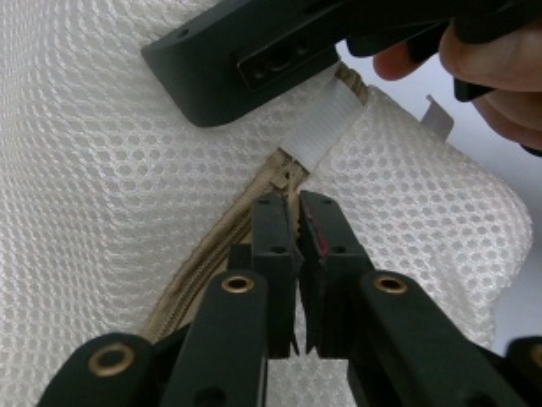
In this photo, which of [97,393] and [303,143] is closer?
[97,393]

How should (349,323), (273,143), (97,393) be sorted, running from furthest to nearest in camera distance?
(273,143)
(349,323)
(97,393)

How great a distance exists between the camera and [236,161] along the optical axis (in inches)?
5.03

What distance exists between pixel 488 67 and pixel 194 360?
86mm

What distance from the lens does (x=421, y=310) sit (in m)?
0.062

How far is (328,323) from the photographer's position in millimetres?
77

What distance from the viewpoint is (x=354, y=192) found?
13.1 centimetres

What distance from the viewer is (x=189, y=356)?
0.053 meters

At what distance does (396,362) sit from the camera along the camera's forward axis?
0.055 meters

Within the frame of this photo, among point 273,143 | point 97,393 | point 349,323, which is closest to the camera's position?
point 97,393

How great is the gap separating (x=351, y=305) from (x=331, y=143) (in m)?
0.068

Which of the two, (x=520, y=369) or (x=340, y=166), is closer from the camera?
(x=520, y=369)

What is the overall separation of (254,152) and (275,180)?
1.2 cm

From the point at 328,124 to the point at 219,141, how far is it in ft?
0.120

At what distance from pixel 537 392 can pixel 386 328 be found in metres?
0.020

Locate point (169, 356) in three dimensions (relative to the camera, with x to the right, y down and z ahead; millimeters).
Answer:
(-17, 25, 62)

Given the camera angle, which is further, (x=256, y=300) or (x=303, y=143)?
(x=303, y=143)

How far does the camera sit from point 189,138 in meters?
0.125

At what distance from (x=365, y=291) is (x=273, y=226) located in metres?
0.029

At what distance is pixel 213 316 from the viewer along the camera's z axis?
0.201ft

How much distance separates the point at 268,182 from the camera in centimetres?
12.6

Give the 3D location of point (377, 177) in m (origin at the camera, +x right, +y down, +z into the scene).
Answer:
(0.036, -0.009, 0.132)

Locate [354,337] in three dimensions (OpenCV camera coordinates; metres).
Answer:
(0.016, 0.026, 0.074)
